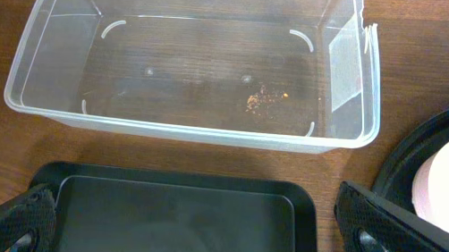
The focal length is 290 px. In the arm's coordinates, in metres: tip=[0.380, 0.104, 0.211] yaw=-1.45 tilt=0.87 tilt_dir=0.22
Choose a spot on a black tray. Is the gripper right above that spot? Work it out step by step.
Black tray: at (131, 212)
Going straight down, the gripper lands at: (220, 213)
Gap right in the picture ~ -0.092 m
Gap up in the picture ~ 0.000 m
Picture right, in the arm's axes = (cos(yaw), sin(yaw)) = (cos(-1.45), sin(-1.45)) = (0.121, -0.993)
Picture up, in the arm's axes = (-sin(yaw), cos(yaw)) = (0.993, 0.121)
Move = gap right * picture right + gap up * picture up = -0.092 * (0.121, -0.993) + 0.000 * (0.993, 0.121) = (-0.011, 0.091) m
Goal = tip + move = (0.380, 0.104) + (-0.011, 0.091) = (0.369, 0.195) m
Length of the move = sqrt((-0.011)**2 + 0.091**2) = 0.092 m
Lined up (within 0.02 m)? 0.092 >= 0.02, so no
